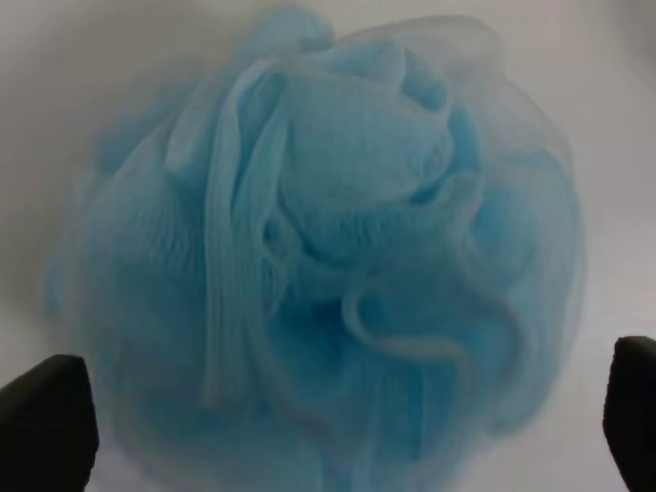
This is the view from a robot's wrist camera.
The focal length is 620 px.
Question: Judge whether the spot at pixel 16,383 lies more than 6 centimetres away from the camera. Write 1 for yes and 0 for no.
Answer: 1

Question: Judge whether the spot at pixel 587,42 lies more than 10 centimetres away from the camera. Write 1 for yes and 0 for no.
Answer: 1

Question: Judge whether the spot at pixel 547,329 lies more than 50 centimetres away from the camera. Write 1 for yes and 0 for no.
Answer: 0

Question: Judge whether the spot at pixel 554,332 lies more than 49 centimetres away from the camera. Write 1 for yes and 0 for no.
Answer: 0

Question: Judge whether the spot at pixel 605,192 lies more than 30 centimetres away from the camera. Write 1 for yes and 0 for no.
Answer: 0

